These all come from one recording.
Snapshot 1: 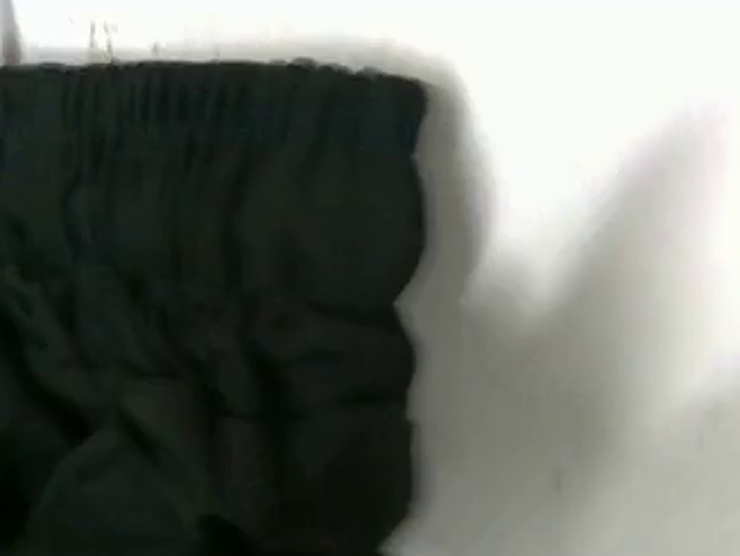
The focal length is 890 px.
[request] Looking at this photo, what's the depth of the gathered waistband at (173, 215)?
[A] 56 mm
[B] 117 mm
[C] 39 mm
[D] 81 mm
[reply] [B] 117 mm
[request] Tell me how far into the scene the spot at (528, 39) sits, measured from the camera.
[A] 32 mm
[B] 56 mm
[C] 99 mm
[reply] [C] 99 mm
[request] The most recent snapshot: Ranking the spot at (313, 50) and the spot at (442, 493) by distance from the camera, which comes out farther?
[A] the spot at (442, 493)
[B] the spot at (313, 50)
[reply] [A] the spot at (442, 493)
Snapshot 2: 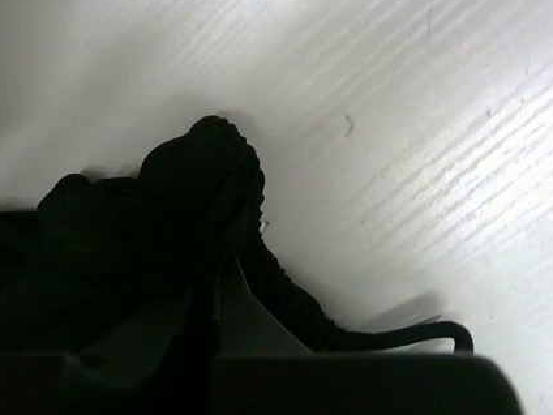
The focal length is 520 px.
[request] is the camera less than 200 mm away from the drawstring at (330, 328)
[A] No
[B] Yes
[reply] [B] Yes
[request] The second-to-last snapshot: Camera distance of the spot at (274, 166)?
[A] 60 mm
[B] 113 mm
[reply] [B] 113 mm
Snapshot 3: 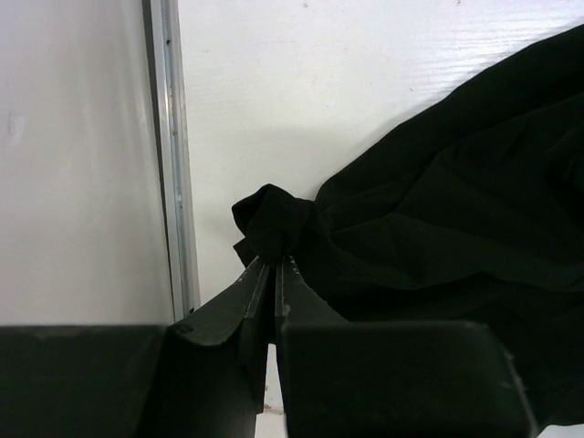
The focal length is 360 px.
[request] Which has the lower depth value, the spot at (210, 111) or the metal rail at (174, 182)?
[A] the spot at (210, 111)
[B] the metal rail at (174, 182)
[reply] [A] the spot at (210, 111)
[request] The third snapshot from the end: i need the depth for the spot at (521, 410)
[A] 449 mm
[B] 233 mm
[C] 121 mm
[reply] [C] 121 mm
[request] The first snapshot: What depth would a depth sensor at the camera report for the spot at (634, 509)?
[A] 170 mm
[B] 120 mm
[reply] [B] 120 mm
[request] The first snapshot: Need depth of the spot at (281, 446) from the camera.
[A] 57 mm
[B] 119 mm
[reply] [B] 119 mm
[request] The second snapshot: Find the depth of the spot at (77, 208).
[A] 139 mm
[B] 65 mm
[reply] [A] 139 mm
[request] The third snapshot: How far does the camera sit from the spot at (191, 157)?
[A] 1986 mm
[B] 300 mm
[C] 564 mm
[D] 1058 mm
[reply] [B] 300 mm
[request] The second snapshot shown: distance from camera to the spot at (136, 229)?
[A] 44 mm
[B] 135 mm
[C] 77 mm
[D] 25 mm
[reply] [B] 135 mm
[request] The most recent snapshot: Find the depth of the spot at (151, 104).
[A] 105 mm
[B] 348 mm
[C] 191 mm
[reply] [B] 348 mm
